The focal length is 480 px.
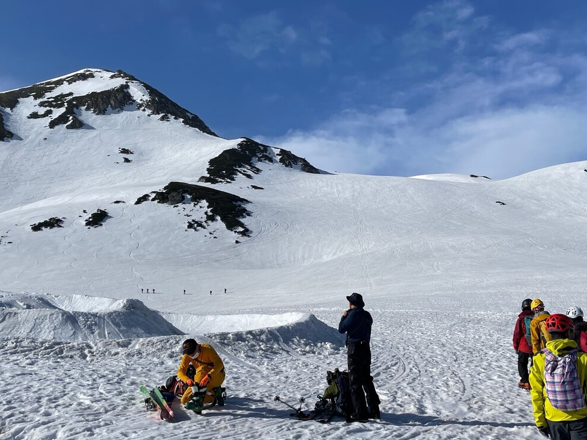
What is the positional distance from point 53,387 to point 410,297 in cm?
2663

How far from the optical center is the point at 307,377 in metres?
12.5

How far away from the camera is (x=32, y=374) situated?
11171 millimetres

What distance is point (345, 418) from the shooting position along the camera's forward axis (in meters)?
8.54

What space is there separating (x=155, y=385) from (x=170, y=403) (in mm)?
2619

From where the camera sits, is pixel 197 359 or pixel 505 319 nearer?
pixel 197 359

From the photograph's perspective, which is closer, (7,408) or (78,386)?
(7,408)

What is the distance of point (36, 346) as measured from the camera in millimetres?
13421

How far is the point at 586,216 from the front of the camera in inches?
2816

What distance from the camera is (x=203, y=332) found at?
21.0 m

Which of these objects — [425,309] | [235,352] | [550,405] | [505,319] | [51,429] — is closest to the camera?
[550,405]

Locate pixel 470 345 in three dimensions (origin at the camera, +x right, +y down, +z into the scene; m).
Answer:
(6.16, 4.34, 16.35)

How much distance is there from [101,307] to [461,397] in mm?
17005

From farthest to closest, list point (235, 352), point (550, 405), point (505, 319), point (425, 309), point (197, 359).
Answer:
point (425, 309), point (505, 319), point (235, 352), point (197, 359), point (550, 405)

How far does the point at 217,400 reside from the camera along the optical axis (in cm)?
915

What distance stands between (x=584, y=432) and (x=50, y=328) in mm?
14302

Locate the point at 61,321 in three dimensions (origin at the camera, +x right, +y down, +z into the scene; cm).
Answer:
(-714, 314, 1499)

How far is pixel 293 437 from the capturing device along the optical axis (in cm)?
757

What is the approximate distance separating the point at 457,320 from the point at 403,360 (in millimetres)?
9617

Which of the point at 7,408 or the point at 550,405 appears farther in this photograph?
the point at 7,408

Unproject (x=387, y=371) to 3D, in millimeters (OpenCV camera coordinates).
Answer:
(2511, 4038, 12639)

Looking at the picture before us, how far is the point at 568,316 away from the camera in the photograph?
23.9ft

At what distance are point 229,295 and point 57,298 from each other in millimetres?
19148
